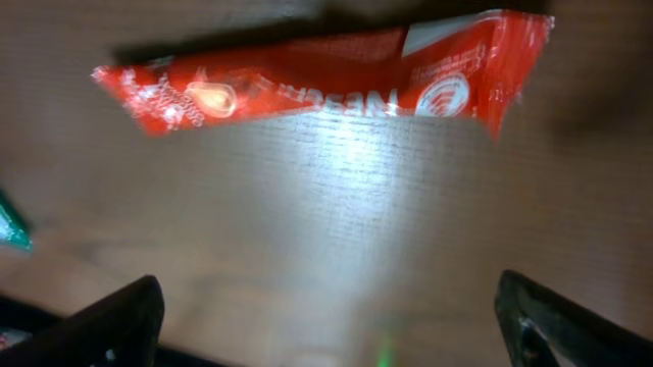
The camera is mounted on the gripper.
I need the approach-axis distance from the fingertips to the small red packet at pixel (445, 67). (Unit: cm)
The small red packet at pixel (445, 67): 1.3 cm.
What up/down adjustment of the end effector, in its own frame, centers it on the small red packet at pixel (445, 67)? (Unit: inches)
Shift 2.5 in up.
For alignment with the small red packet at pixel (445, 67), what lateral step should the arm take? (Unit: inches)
Close to 1.2 in to the right.
